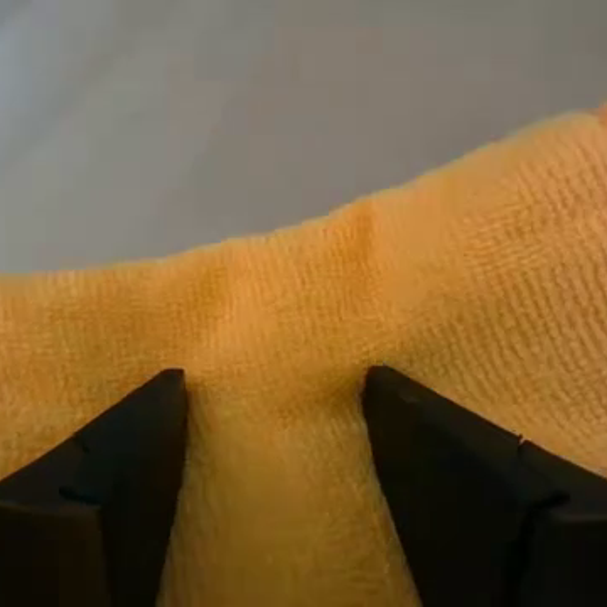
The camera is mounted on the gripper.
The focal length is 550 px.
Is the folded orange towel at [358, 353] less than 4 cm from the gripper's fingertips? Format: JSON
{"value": true}

